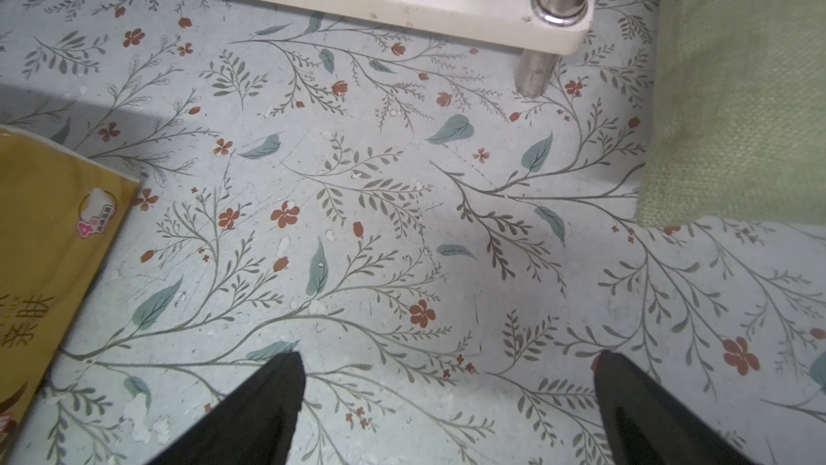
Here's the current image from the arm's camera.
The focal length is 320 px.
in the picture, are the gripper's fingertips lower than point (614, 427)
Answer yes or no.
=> no
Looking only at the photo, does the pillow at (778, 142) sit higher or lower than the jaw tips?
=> higher
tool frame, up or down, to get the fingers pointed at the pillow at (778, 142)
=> up
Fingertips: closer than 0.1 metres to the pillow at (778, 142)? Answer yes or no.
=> no
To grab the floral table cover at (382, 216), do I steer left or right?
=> left
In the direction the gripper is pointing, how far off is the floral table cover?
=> 0.115 metres
